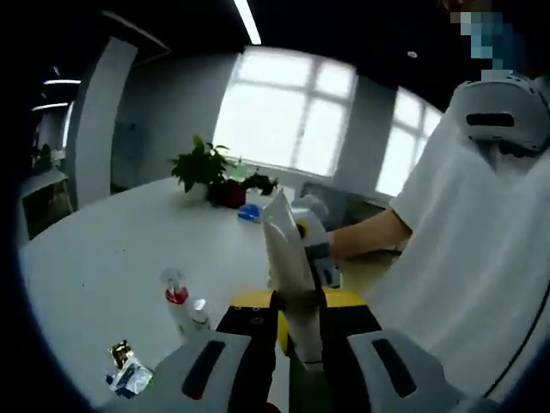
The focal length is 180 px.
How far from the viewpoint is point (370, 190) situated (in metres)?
2.333

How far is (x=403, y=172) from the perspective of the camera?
2.237 metres

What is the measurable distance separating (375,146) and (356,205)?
844 mm

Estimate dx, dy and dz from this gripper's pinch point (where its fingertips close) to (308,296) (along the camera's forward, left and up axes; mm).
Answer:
(-13, -13, -5)

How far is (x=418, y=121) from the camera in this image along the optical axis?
1968 millimetres

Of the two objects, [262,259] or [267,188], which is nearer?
[262,259]

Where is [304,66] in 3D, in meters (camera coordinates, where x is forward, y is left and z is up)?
(1.842, -0.156, 1.923)

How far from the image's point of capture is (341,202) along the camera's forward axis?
5.598 feet

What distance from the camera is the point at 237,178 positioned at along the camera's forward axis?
4.375ft

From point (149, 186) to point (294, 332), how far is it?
1.427 meters

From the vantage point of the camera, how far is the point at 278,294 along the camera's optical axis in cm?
11.0

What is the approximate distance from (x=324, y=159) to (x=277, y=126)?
74.1cm

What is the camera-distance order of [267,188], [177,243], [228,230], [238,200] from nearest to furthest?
[177,243] < [228,230] < [238,200] < [267,188]

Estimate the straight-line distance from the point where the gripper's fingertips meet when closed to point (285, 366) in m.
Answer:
0.305

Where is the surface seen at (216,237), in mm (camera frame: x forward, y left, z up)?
(694, 313, -101)

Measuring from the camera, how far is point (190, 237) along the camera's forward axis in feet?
2.089

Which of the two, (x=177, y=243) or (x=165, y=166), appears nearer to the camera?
(x=177, y=243)

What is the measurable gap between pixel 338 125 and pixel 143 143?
2967 millimetres

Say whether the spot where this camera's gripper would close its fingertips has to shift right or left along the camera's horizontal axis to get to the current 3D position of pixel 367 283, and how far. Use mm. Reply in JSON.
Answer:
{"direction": "right", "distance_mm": 873}

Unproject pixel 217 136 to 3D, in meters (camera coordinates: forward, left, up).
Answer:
(2.128, 0.996, 1.007)

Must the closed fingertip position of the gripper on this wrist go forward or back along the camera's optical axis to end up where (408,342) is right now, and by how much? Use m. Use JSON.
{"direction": "back", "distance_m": 0.078}

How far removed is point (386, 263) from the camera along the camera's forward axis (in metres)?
2.410

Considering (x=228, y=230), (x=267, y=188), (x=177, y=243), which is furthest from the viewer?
(x=267, y=188)

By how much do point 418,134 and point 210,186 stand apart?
8.973 ft

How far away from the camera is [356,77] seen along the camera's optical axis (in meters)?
1.842

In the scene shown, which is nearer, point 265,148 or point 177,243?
point 177,243

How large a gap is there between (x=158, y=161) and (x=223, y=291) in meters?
2.692
